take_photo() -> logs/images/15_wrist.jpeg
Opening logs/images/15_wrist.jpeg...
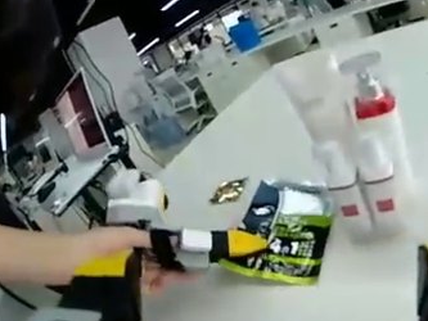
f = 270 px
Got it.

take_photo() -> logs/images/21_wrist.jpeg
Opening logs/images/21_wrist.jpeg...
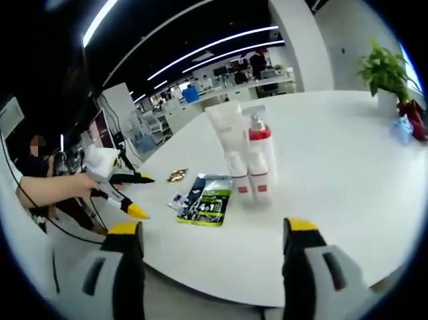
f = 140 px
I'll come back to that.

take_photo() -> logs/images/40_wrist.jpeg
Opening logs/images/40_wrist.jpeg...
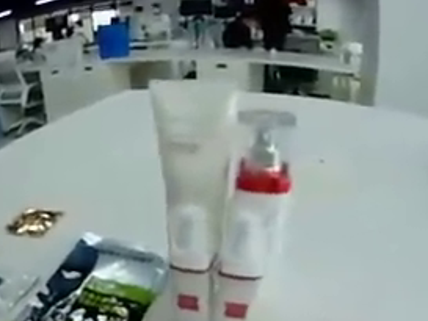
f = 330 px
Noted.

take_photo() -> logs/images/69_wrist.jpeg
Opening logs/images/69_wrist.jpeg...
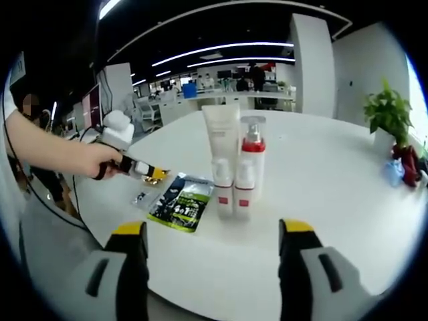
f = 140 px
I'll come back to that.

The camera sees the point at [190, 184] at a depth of 13.1 in.
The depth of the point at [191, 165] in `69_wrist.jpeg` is 16.6 in.
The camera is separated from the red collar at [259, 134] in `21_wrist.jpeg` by 8.4 in.
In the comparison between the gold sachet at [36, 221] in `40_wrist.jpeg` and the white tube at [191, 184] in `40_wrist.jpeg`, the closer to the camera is the white tube.
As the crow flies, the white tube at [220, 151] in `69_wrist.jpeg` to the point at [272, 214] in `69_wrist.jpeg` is 6.1 in.
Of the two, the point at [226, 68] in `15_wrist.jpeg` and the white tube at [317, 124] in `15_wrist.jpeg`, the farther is the point at [226, 68] in `15_wrist.jpeg`.
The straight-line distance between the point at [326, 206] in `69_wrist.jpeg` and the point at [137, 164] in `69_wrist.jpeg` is 15.8 in.
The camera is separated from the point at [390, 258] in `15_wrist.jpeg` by 7.9 in.
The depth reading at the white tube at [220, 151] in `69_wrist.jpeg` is 9.2 in.
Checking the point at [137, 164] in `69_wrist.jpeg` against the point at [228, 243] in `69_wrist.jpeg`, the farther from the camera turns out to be the point at [137, 164] in `69_wrist.jpeg`.
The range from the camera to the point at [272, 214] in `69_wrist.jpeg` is 9.2 in.
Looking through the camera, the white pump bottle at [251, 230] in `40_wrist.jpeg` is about 7.4 in away.
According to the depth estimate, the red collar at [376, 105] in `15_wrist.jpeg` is 7.6 in from the camera.
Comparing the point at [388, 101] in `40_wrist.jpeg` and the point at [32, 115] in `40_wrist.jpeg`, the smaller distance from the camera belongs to the point at [388, 101] in `40_wrist.jpeg`.
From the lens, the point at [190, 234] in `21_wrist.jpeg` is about 9.6 in away.
